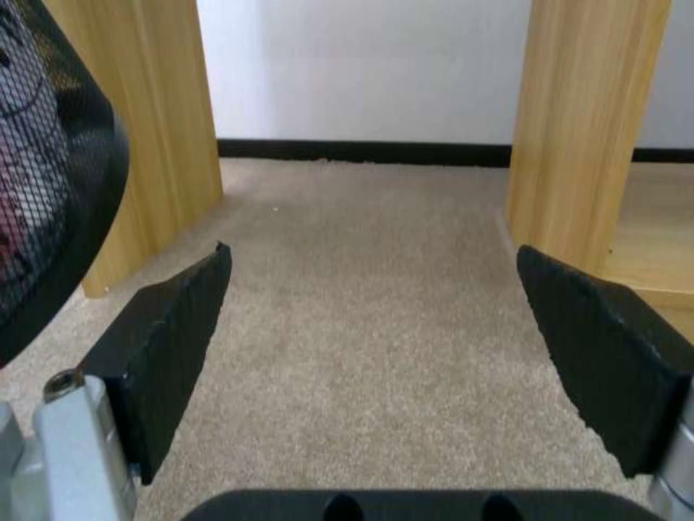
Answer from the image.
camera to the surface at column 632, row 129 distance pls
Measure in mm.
337

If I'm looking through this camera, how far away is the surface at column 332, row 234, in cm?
72.7

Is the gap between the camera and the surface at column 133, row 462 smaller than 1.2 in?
No.

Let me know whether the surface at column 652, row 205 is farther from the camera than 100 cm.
No.

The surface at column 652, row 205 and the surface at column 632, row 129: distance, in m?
0.266

